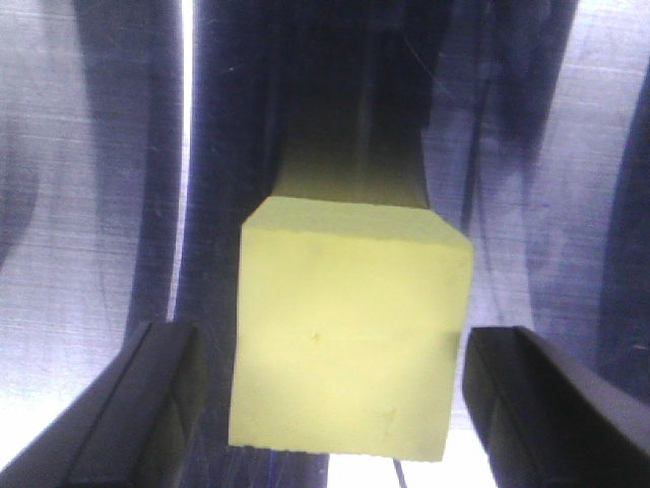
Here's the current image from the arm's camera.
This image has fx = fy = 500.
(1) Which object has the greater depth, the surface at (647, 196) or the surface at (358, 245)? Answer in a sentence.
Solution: Depth comparison of the surface at (647, 196) and the surface at (358, 245): the farther is the surface at (647, 196).
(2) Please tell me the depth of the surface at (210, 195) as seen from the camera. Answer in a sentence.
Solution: The depth of the surface at (210, 195) is 18.7 cm.
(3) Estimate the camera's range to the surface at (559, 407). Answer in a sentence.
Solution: The surface at (559, 407) has a depth from the camera of 8.6 cm.
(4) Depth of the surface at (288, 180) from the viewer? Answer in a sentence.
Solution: The distance from the camera to the surface at (288, 180) is 18.4 cm.
